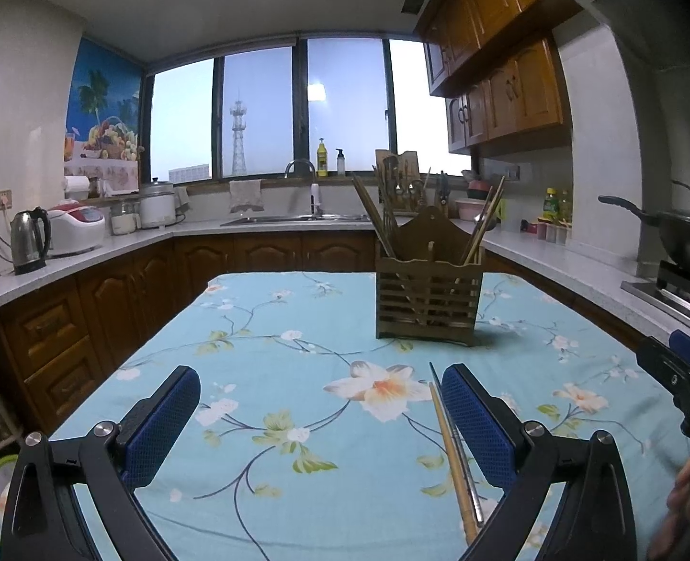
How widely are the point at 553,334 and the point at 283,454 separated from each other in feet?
1.45

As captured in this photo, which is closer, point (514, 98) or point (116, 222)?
point (514, 98)

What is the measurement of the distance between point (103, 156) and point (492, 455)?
2314 millimetres

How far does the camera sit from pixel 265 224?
143.2 centimetres

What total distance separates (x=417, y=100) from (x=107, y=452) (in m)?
2.36

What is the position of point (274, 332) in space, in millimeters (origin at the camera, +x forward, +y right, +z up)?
(426, -104, -77)

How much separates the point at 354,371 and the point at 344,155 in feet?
5.86

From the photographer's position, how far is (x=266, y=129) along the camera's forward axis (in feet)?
6.29

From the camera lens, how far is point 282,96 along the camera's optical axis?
6.087ft

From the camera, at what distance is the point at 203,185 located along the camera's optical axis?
1864mm

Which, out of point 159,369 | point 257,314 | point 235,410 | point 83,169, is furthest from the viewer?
point 83,169

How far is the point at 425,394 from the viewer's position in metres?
0.29

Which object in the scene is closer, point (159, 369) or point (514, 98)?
point (159, 369)

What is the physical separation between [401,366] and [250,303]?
1.057 ft

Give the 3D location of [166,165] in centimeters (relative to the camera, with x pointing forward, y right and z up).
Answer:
(192.8, -140.9, 93.4)

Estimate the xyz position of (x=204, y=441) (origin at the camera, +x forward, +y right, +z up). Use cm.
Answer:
(20.9, -12.0, -14.2)

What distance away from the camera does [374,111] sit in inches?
75.23

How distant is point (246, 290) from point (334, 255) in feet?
2.81

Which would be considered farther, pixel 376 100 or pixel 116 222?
pixel 376 100

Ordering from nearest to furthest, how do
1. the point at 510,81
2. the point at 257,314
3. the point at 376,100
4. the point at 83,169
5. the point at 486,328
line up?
1. the point at 486,328
2. the point at 257,314
3. the point at 510,81
4. the point at 83,169
5. the point at 376,100

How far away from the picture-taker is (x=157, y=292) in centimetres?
124.9

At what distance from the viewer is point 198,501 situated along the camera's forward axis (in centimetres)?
14.8

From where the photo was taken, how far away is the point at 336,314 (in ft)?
1.63
